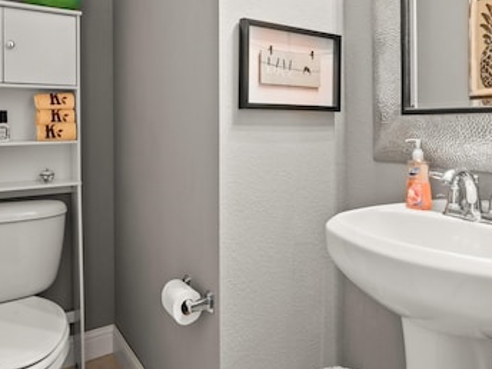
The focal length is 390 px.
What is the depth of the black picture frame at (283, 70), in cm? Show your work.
Endpoints: (238, 64), (341, 64)
Physical size: about 32.2 cm
Size in the image = 341 - 238 = 103 px
Depth = focal length * physical size / size in the image = 390 * 32.2 / 103 = 121.9 cm
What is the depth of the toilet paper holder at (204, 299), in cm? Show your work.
Endpoints: (186, 274), (186, 315)
Physical size: about 12.1 cm
Size in the image = 315 - 274 = 41 px
Depth = focal length * physical size / size in the image = 390 * 12.1 / 41 = 115.1 cm
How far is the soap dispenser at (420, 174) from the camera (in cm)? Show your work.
Endpoints: (418, 138), (418, 210)
Physical size: about 19.5 cm
Size in the image = 210 - 138 = 72 px
Depth = focal length * physical size / size in the image = 390 * 19.5 / 72 = 105.6 cm
